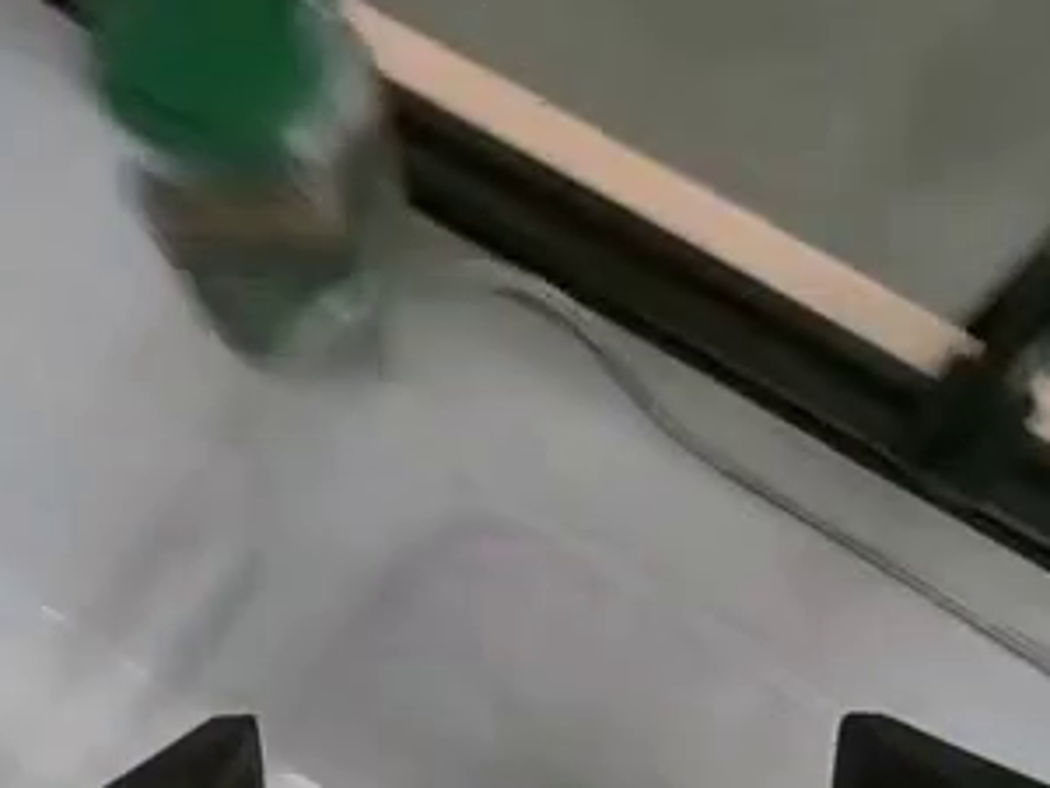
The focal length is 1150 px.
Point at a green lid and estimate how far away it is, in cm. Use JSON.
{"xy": [204, 5], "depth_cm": 18.7}
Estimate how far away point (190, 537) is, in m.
0.28
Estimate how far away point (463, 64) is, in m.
0.30
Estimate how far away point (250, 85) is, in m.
0.18
